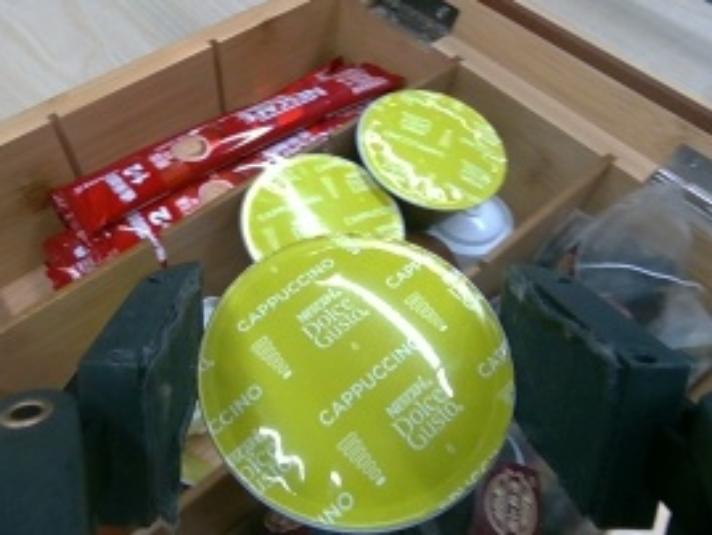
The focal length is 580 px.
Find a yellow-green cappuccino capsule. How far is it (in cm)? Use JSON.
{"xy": [356, 385], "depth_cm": 8.5}
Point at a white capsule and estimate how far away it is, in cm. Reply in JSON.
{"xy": [475, 229], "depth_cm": 22.1}
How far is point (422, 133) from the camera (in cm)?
20.1
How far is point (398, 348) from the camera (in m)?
0.09
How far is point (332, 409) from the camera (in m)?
0.08
